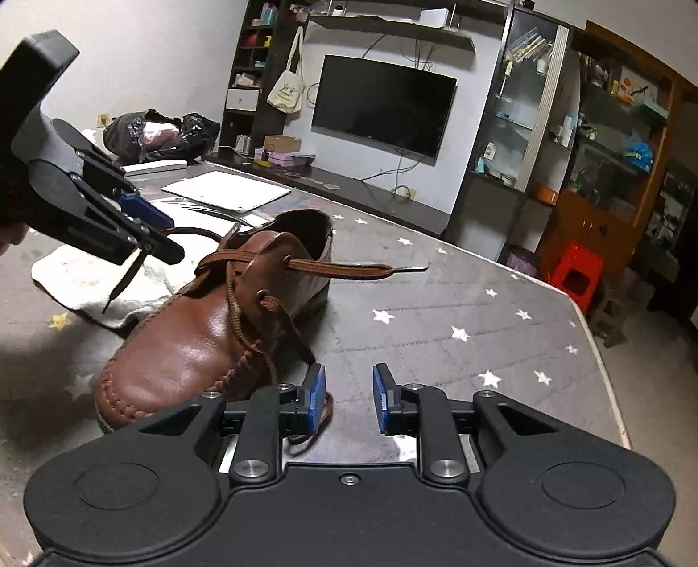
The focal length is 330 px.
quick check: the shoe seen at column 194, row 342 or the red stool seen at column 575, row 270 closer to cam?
the shoe
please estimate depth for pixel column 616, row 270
5.8 feet
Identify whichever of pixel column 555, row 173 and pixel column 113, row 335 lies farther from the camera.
pixel column 555, row 173
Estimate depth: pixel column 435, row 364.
1.0 feet
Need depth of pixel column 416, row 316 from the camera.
1.2 feet
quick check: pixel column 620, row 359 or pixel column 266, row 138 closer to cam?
pixel column 620, row 359
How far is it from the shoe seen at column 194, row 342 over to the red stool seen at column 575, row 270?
7.1 feet
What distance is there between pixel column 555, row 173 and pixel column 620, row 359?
4.4 feet
